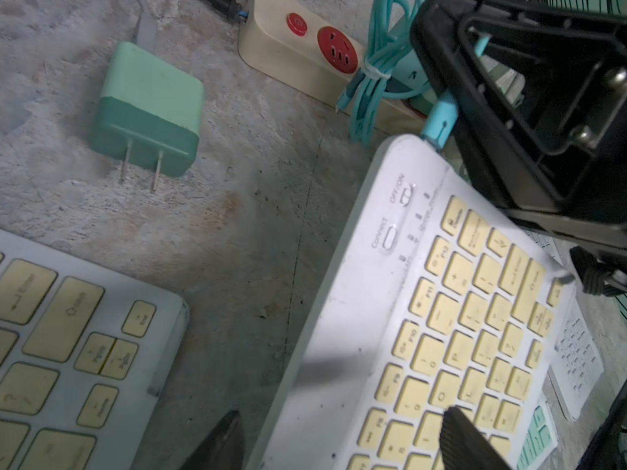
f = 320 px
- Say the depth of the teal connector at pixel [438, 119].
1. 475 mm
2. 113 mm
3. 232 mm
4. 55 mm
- 2
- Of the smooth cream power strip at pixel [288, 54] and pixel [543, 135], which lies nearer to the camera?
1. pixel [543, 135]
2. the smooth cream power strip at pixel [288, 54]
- 1
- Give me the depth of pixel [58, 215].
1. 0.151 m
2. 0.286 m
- 1
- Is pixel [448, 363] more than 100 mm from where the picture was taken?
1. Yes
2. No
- 1
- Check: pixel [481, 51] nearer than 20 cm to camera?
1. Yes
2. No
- 1
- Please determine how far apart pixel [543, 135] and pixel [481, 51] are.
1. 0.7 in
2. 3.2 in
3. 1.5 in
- 3
